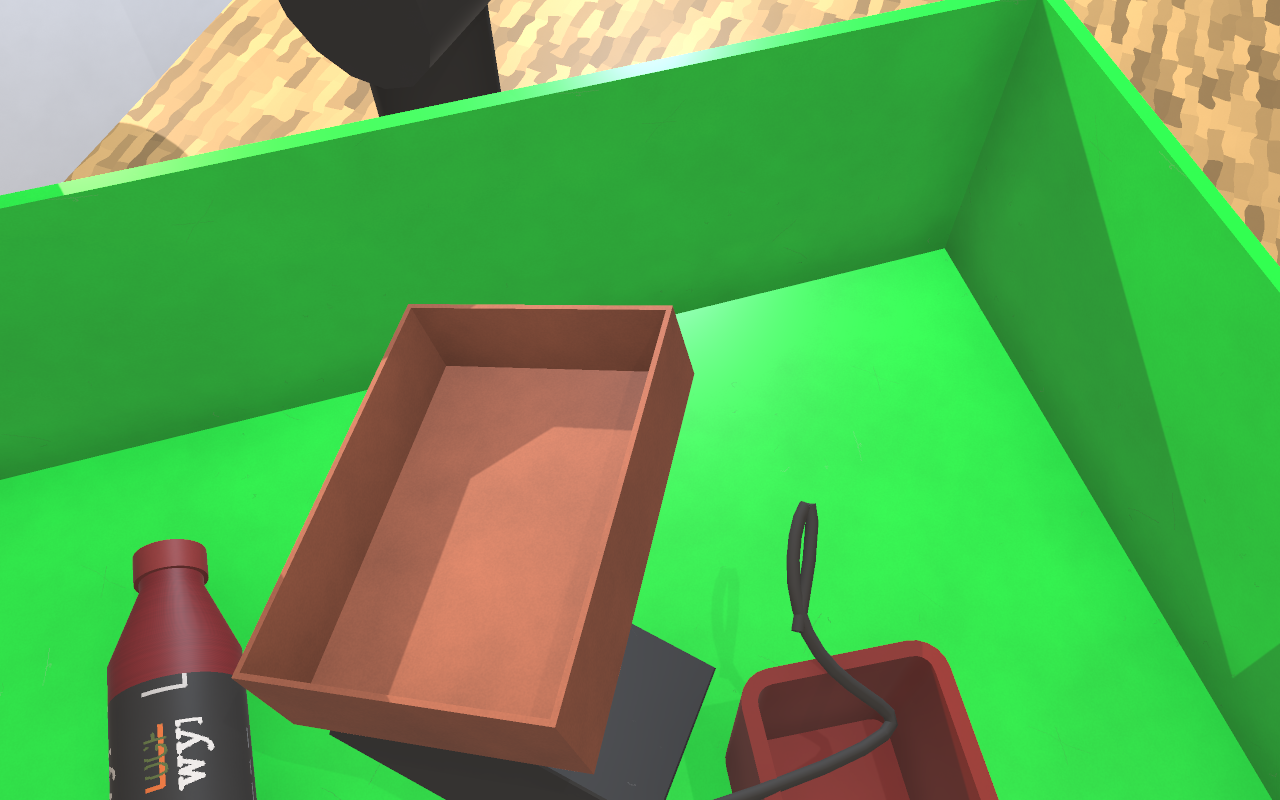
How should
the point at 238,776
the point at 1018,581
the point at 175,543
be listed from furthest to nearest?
the point at 1018,581 > the point at 175,543 > the point at 238,776

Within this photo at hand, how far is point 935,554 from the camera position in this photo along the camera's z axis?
0.48 metres

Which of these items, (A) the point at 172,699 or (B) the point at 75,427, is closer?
(A) the point at 172,699

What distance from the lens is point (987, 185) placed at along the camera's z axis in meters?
0.52

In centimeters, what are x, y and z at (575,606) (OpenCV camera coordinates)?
(-2.2, 7.0, 34.8)

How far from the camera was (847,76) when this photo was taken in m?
0.45

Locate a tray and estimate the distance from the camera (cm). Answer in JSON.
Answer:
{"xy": [482, 534], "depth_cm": 37.6}

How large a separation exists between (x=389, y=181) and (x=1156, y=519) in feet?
1.18

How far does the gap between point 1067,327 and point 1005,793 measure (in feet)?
0.69

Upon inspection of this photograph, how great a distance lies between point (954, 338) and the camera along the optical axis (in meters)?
0.55

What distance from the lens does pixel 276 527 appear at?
492mm

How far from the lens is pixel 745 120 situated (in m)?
0.45

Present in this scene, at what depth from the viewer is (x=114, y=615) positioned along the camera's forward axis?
1.539 ft

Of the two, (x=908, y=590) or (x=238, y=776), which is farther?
(x=908, y=590)

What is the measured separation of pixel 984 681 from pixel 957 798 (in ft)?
0.32

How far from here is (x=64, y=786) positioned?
1.409ft

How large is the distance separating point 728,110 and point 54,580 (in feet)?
1.23

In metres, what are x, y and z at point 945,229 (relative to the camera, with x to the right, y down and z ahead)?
(0.168, -0.094, 0.566)
